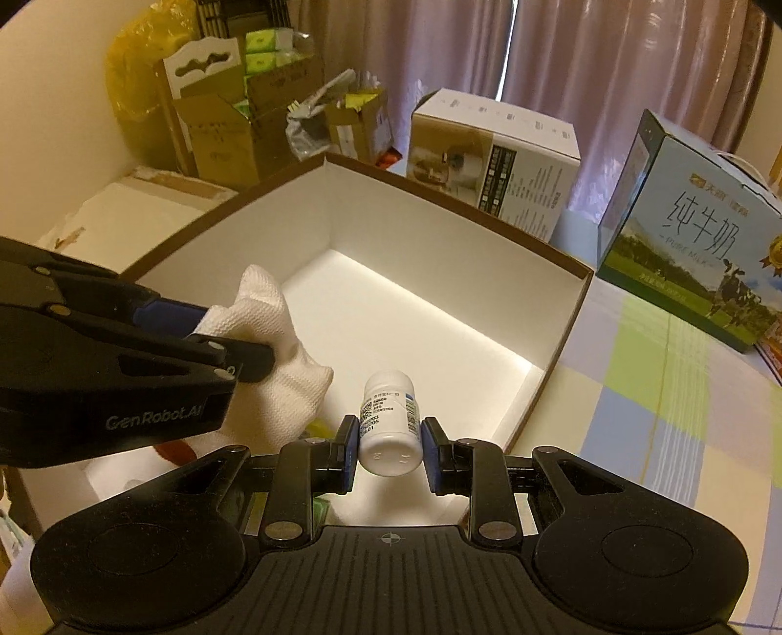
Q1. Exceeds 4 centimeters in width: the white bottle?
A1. no

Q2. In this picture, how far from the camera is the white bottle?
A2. 11.5 centimeters

